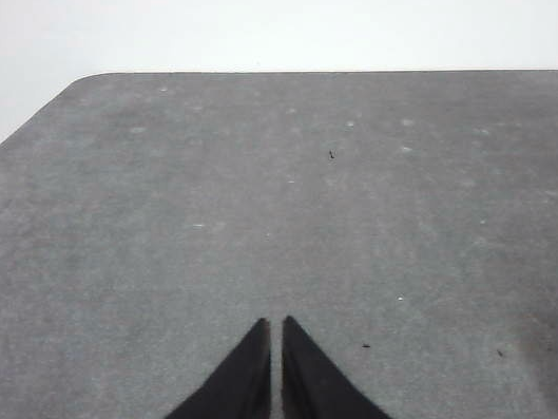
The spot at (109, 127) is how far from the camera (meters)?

0.544 meters

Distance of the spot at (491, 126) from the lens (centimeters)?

53.8 centimeters

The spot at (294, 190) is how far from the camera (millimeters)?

420 millimeters

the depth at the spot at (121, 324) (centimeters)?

28.5 centimeters

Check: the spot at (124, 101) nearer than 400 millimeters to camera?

nope

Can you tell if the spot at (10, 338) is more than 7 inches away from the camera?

yep

